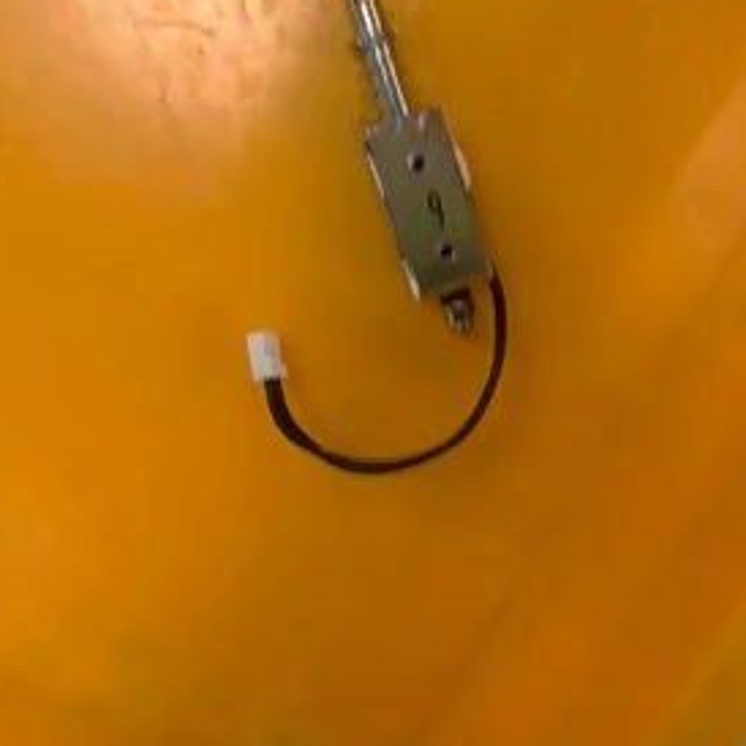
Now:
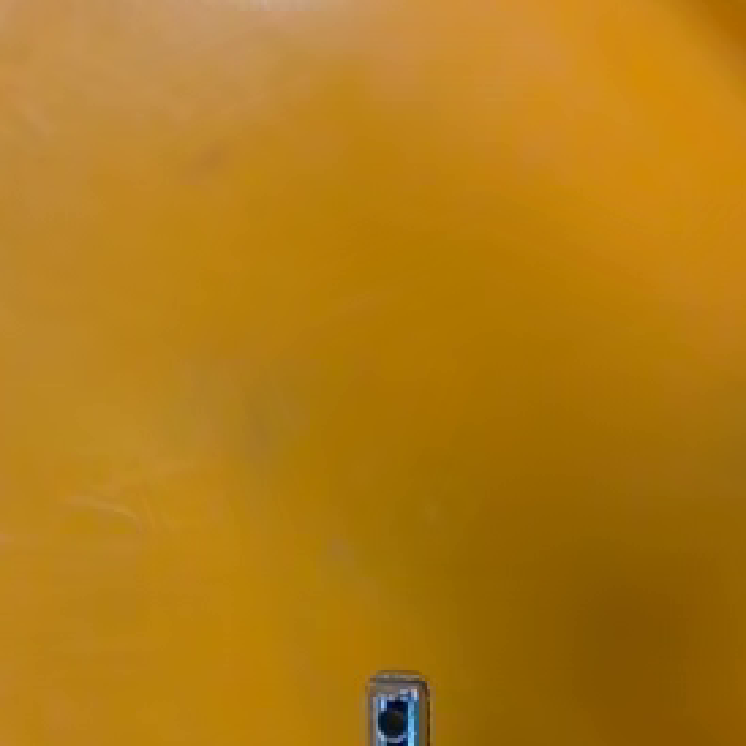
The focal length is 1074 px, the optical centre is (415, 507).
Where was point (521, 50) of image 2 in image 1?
out of view
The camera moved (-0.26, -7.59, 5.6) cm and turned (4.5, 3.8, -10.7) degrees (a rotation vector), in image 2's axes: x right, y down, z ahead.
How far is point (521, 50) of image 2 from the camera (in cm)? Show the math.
Match in image 1: out of view, so can't triangulate
Depth by eye ~ 11.8 cm
